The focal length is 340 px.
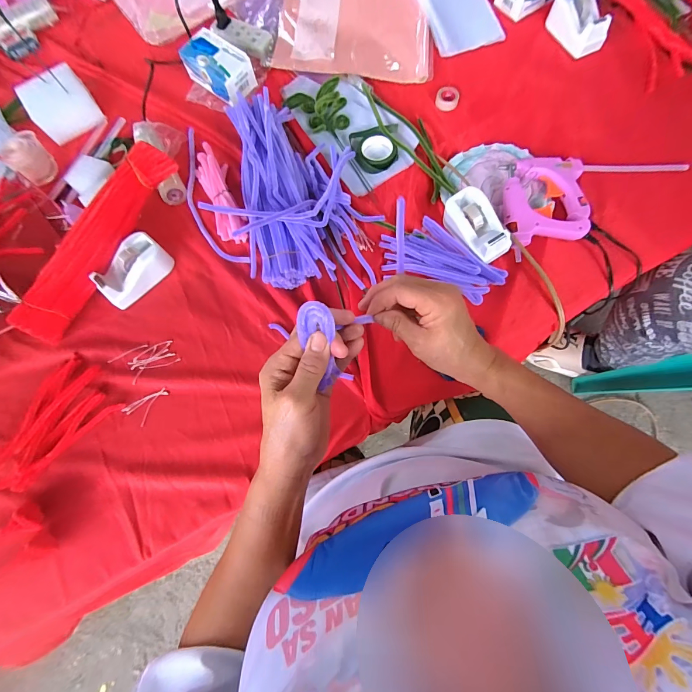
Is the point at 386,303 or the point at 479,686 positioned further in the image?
the point at 386,303

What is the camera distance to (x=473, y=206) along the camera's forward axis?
1.536ft

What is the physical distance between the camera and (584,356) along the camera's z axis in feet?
2.885

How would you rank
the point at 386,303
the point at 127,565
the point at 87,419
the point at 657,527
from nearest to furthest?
the point at 657,527, the point at 386,303, the point at 127,565, the point at 87,419

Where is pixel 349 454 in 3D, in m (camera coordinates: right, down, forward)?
(0.005, 0.157, 0.486)

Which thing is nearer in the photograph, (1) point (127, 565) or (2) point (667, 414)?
(1) point (127, 565)

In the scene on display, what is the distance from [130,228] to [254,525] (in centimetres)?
44.0

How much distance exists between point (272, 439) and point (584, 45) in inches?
31.83

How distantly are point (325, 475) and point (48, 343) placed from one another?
423 millimetres

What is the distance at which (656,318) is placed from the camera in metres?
0.526

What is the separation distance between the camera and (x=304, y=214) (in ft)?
1.501

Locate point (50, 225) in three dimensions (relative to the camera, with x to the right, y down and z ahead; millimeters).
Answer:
(-466, -189, 530)

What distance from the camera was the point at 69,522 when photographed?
16.49 inches

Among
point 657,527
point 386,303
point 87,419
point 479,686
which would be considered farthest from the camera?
point 87,419

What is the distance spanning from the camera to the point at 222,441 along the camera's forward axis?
436 millimetres

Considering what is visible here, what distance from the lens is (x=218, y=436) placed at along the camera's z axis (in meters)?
0.438

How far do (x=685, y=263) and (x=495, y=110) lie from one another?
375mm

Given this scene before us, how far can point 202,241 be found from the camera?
50.1cm

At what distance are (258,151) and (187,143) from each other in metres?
0.152

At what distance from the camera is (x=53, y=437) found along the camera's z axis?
0.443 metres

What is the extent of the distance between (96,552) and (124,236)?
16.03 inches

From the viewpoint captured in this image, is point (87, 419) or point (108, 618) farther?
point (108, 618)

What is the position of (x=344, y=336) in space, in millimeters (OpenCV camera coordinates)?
(-1, -8, 287)
